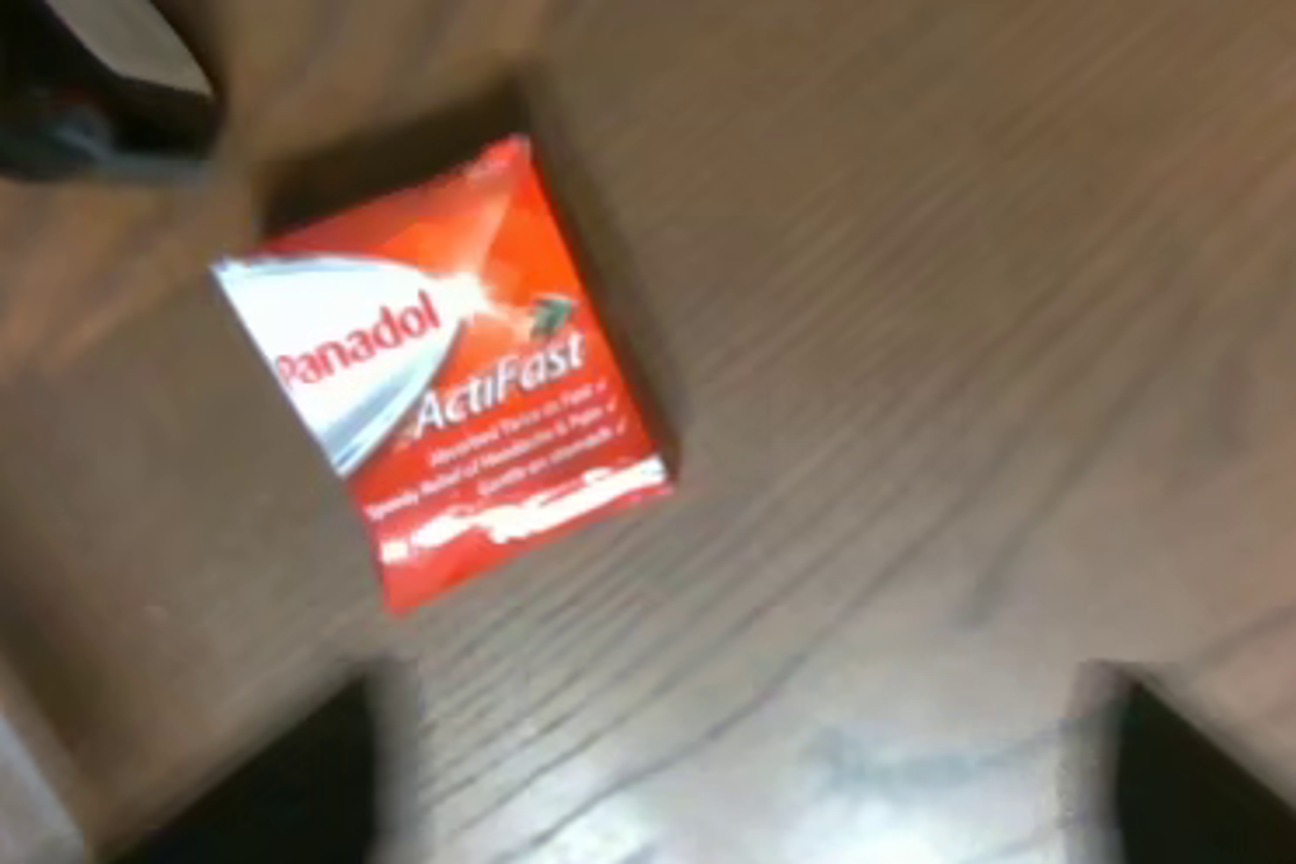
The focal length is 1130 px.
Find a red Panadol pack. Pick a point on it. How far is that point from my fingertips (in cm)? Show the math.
Where the fingertips would meet: at (740, 752), depth ≈ 9.5 cm
Red Panadol pack: at (416, 311), depth ≈ 23.6 cm
Ahead = object depth - fingertip depth = 23.6 - 9.5 = 14.1 cm
Right of the fingertips ≈ -6.8 cm
Down from the fingertips ≈ -4.0 cm
Straight-line distance = √(ahead² + right² + down²) = √(14.1² + (-6.8)² + (-4.0)²) = 16.2 cm
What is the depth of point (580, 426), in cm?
24.0
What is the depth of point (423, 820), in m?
0.283
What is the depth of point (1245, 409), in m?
0.284
